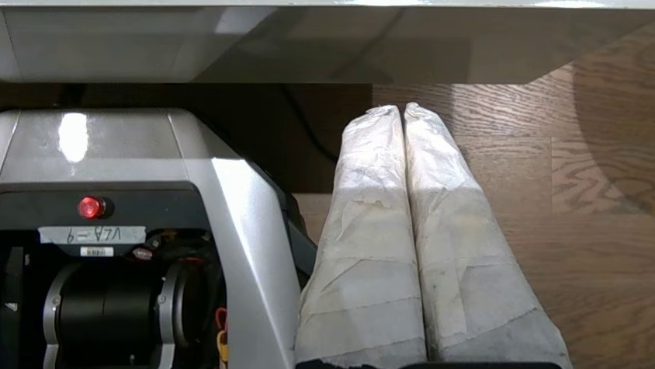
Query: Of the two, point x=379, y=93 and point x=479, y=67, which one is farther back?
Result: point x=379, y=93
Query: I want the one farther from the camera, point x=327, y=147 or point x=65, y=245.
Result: point x=327, y=147
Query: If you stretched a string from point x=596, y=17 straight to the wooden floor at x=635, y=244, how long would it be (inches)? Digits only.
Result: 26.7
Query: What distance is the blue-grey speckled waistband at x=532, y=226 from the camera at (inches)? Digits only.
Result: No blue-grey speckled waistband in view
